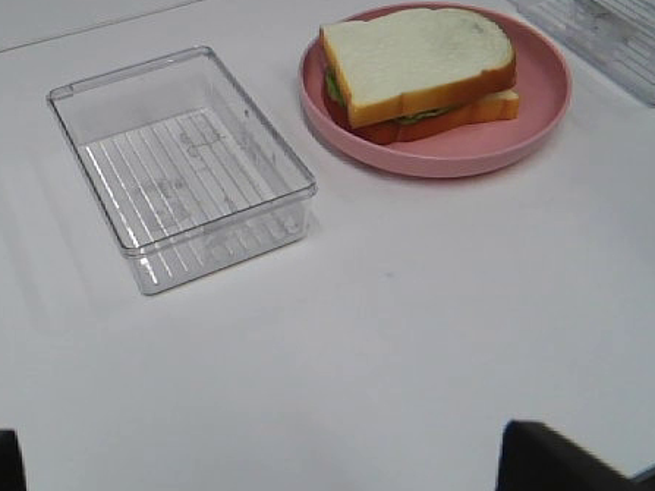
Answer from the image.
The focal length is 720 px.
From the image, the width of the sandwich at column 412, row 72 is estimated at 142 mm.
